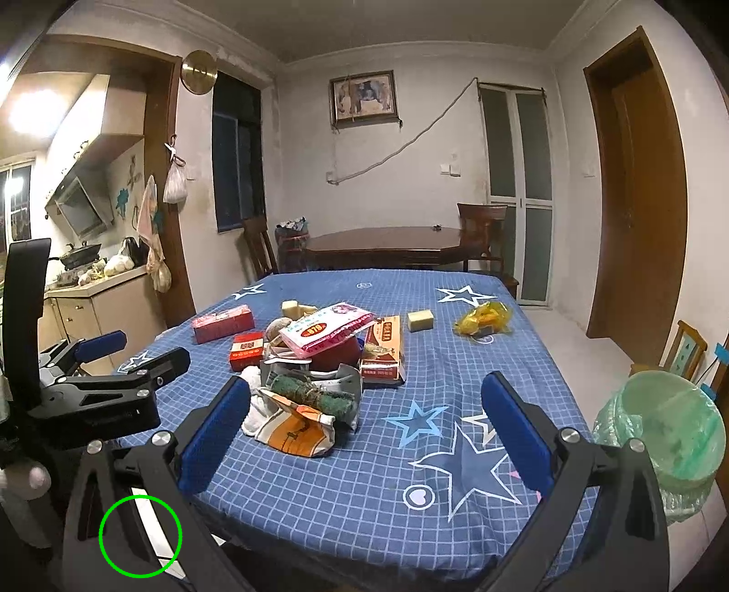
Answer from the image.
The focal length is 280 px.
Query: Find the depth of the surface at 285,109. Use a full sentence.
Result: Seen from the camera, the surface at 285,109 lies at a depth of 2.18 m.
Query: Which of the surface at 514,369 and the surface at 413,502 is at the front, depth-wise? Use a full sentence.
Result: From the camera's viewpoint, the closer of the surface at 514,369 and the surface at 413,502 is the surface at 413,502.
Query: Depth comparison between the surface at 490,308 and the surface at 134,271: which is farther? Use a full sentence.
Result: Given the surface at 490,308 and the surface at 134,271, the farther one from the lens is the surface at 134,271.
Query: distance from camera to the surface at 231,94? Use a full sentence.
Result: The range from the camera to the surface at 231,94 is 1.66 m.
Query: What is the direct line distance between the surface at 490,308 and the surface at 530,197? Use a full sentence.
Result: The straight-line distance between the surface at 490,308 and the surface at 530,197 is 2.21 m.
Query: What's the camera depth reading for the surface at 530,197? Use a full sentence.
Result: Along the camera's viewing axis, the surface at 530,197 is 2.06 m out.
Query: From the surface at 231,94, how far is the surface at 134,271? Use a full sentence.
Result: The real-world distance between the surface at 231,94 and the surface at 134,271 is approximately 1.64 m.
